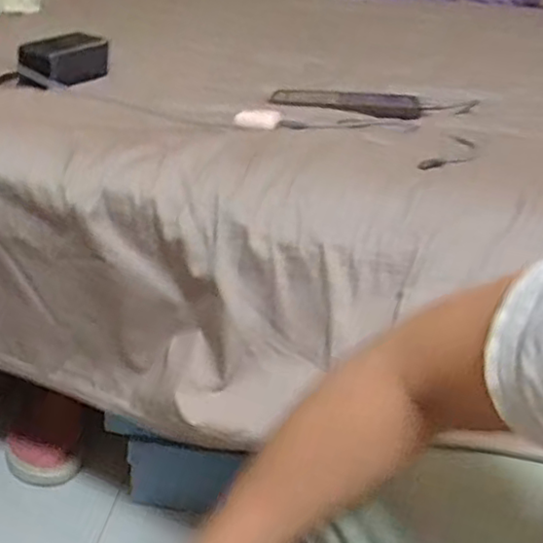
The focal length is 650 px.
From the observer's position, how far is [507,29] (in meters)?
1.33

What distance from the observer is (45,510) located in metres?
0.78

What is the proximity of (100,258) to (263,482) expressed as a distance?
11.10 inches

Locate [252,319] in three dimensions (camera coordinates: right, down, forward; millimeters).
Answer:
(-18, 43, 557)

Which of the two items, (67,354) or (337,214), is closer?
(337,214)

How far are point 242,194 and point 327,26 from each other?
0.92 m

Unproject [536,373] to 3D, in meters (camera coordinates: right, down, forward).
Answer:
(0.107, 0.043, 0.280)

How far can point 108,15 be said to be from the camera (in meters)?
1.23

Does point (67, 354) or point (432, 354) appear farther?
point (67, 354)

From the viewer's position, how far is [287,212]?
1.813 feet

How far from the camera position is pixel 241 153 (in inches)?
24.18

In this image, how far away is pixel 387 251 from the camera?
21.41 inches

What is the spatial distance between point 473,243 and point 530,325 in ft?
0.87

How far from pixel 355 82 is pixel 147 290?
1.843 ft

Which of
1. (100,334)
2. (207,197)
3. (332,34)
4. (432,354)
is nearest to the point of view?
(432,354)

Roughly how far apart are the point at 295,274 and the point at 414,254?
9.5cm

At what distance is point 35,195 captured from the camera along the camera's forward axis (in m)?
0.55

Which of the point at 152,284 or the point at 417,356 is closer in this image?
the point at 417,356

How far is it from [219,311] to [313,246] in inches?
3.83

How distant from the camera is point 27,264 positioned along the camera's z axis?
58.8 centimetres

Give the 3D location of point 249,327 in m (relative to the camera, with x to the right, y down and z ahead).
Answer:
(-0.020, 0.049, 0.559)

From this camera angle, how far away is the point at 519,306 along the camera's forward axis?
0.30 m

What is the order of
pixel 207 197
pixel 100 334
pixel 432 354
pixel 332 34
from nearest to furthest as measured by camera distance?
pixel 432 354 < pixel 207 197 < pixel 100 334 < pixel 332 34
